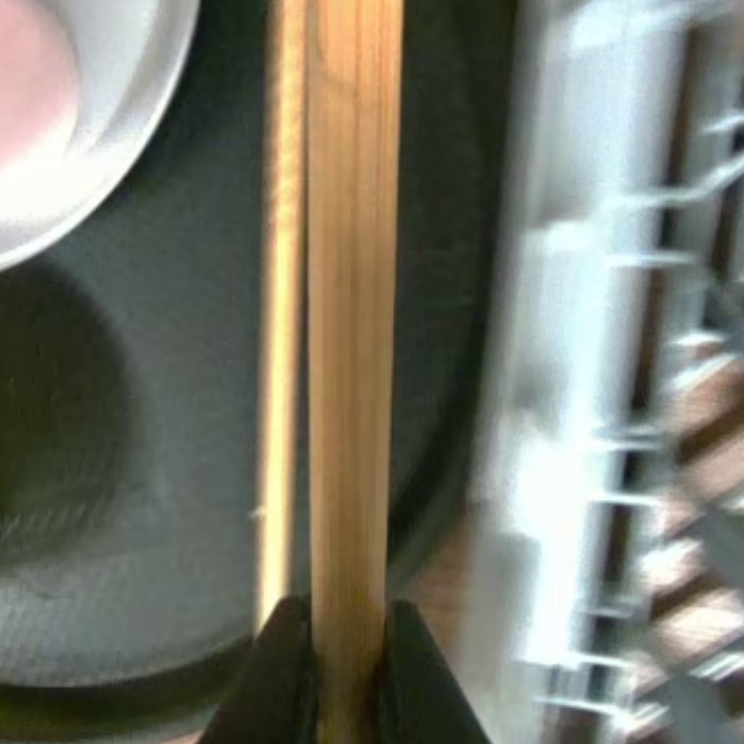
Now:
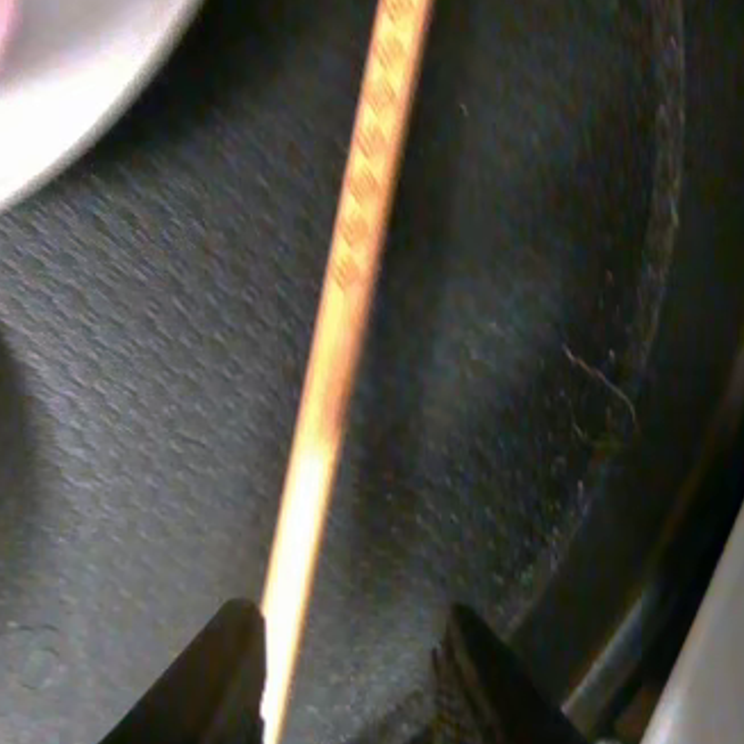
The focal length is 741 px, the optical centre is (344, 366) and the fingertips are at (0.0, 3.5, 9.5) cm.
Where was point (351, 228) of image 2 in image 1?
[286, 194]
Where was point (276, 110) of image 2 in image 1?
[235, 134]
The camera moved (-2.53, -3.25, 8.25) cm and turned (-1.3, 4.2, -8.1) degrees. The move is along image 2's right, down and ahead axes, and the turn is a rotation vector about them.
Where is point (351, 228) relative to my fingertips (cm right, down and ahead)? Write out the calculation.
In image 1: (286, 194)
Lens distortion: small
Corrected for the turn = (286, 194) rotated by (1.3, -4.2, 8.1) degrees = (257, 164)
Shift in x = 257 − 351 = -94 px
Pixels from centre = 257 − 344 = -87 px
Depth = (focal length × move right − pixels from centre × move ahead) ÷ shift = (741 × (-2.53) − (-87) × 8.25) ÷ (-94) = (-1874.73 − (-717.75)) ÷ (-94) = -1156.98 ÷ (-94) = 12.3 cm
Right of the camera = (x − centre x) × depth ÷ focal length = (351 − 344) × 12.3 ÷ 741 = 0.1 cm
Down from the camera = (y − centre y) × depth ÷ focal length = (228 − 366) × 12.3 ÷ 741 = -2.3 cm
Offset = (right, down, depth) − fingertips = (0.1, -2.3, 12.3) − (0.0, 3.5, 9.5) = (0.1, -5.8, 2.8) cm
Is that point where the fingertips would close? no
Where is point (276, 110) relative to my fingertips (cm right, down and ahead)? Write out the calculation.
In image 1: (235, 134)
Lens distortion: small
Corrected for the turn = (235, 134) rotated by (1.3, -4.2, 8.1) degrees = (214, 95)
Shift in x = 214 − 276 = -62 px
Pixels from centre = 214 − 344 = -130 px
Depth = (focal length × move right − pixels from centre × move ahead) ÷ shift = (741 × (-2.53) − (-130) × 8.25) ÷ (-62) = (-1874.73 − (-1072.5)) ÷ (-62) = -802.23 ÷ (-62) = 12.9 cm
Right of the camera = (x − centre x) × depth ÷ focal length = (276 − 344) × 12.9 ÷ 741 = -1.2 cm
Down from the camera = (y − centre y) × depth ÷ focal length = (110 − 366) × 12.9 ÷ 741 = -4.5 cm
Offset = (right, down, depth) − fingertips = (-1.2, -4.5, 12.9) − (0.0, 3.5, 9.5) = (-1.2, -8.0, 3.4) cm
Is that point where the fingertips would close? no
